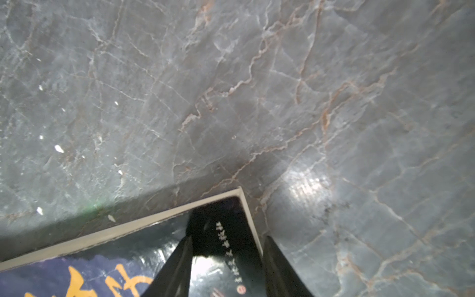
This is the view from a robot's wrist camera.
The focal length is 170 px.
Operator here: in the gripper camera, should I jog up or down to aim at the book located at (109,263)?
In my own camera frame, to point at the book located at (109,263) I have to go down.
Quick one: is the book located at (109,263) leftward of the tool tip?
Yes.
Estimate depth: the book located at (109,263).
The image puts the book located at (109,263) at a depth of 11.9 centimeters.
